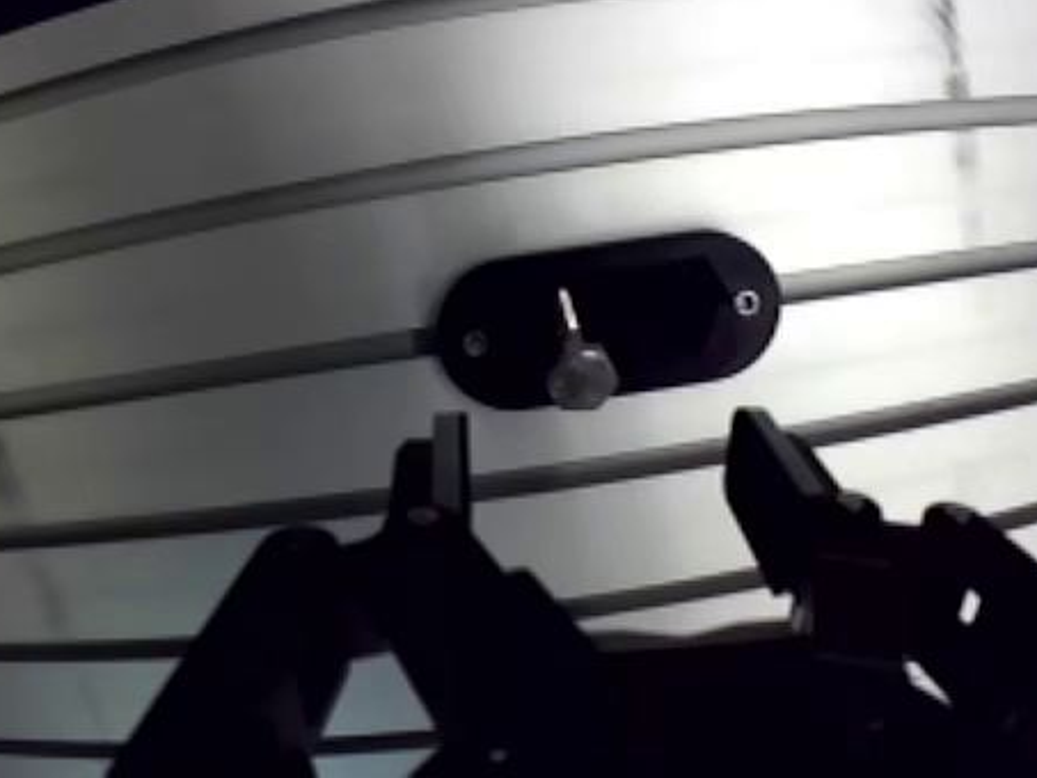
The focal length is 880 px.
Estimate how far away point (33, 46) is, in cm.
24.8
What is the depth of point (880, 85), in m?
0.241
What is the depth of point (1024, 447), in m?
0.269
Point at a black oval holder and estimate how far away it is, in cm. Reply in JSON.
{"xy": [685, 307], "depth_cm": 24.9}
